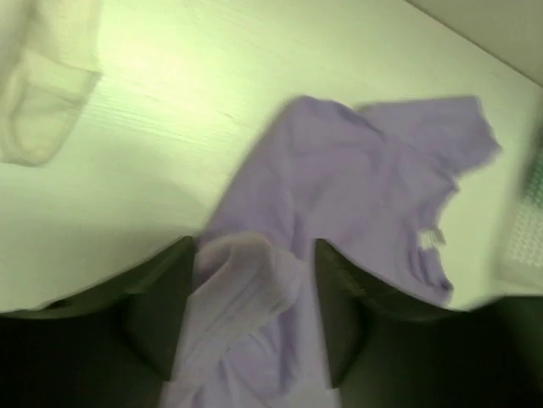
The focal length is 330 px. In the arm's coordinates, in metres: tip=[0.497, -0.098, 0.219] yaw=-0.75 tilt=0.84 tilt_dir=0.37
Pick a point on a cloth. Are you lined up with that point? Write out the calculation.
Cloth: pixel (49, 70)
Spot straight below the gripper: (171, 196)
Gap right in the image ≈ -0.096 m
Gap up in the image ≈ 0.109 m
Image right, in the arm's axes = (cos(yaw), sin(yaw)) = (cos(-0.75), sin(-0.75)) = (0.732, -0.682)
Image up, in the arm's axes = (-sin(yaw), cos(yaw)) = (0.682, 0.732)
Move = gap right × image right + gap up × image up = -0.096 × (0.732, -0.682) + 0.109 × (0.682, 0.732) = (0.004, 0.145) m
Target = tip + move = (0.497, -0.098) + (0.004, 0.145) = (0.501, 0.047) m
Distance to move = √(0.004² + 0.145²) = 0.145 m
Lined up (within 0.02 m)? 0.145 ≥ 0.02, so no
